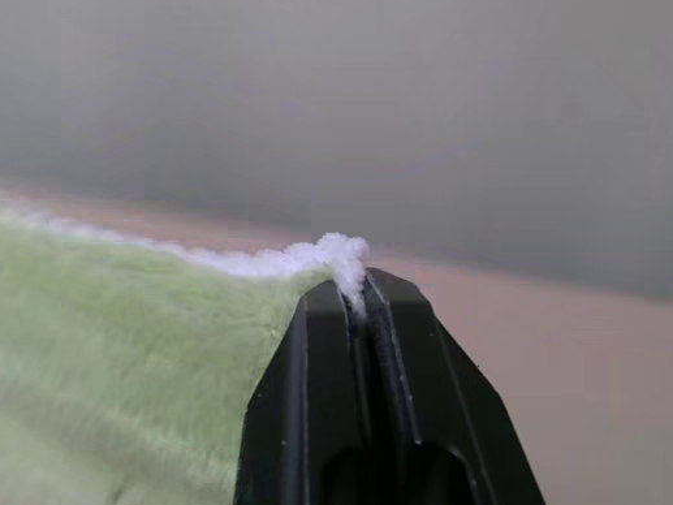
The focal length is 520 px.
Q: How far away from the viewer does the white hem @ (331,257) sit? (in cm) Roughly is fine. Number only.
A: 10
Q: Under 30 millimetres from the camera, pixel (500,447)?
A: No.
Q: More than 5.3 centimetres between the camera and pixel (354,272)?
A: Yes.
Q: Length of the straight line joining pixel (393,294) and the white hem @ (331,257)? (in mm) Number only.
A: 24
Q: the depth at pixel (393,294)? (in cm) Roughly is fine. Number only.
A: 8
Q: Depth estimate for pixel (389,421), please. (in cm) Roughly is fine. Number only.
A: 7
